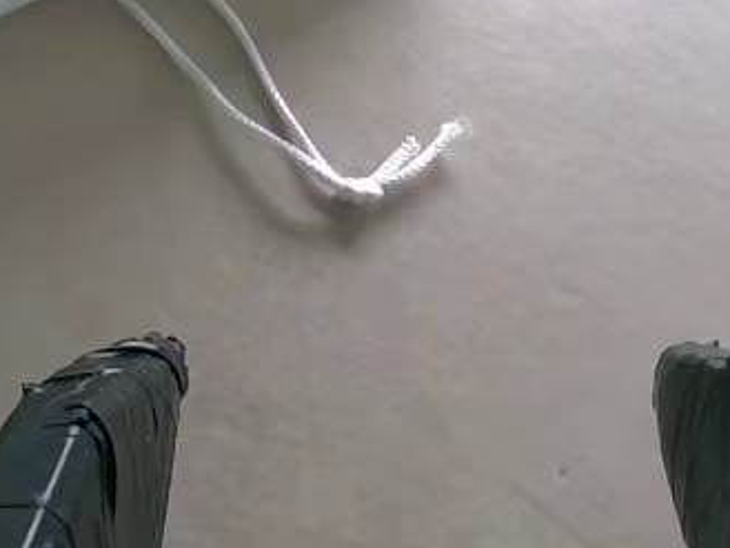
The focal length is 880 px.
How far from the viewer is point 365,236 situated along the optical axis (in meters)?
0.189

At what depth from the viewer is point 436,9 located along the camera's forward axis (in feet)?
0.774

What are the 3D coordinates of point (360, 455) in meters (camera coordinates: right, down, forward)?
(-0.001, 0.033, 0.159)

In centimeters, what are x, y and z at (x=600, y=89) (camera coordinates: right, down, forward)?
(6.1, -4.8, 23.1)

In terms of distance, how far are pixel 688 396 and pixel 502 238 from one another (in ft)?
0.334

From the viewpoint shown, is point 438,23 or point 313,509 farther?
point 438,23

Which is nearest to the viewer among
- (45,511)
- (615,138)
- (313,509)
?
(45,511)

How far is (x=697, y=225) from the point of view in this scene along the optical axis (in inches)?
8.28

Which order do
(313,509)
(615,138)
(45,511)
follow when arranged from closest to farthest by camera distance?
(45,511) → (313,509) → (615,138)

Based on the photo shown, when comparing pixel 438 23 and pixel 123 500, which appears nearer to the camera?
pixel 123 500

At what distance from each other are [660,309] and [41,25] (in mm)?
155

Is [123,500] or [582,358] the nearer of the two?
[123,500]

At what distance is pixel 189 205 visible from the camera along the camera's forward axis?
0.184 meters

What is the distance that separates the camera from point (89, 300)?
0.545 ft

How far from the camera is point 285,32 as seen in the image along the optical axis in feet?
0.719

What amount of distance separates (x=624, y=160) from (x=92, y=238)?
0.128 meters

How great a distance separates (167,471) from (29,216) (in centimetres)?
9.7

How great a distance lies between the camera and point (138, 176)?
0.185 metres

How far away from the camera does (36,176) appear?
0.587 feet

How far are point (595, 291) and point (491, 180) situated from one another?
35 millimetres

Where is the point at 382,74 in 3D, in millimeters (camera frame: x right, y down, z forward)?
(4, -49, 217)

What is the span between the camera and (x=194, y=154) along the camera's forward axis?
191 mm

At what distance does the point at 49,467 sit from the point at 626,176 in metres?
0.177
